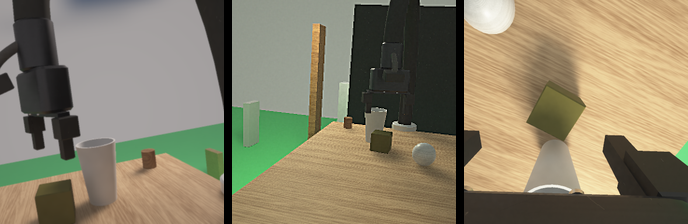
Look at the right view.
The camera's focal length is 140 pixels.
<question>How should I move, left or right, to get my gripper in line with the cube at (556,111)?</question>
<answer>right</answer>
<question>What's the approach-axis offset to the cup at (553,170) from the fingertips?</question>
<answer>2.3 cm ahead.</answer>
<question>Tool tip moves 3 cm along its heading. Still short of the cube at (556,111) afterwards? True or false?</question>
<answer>True</answer>
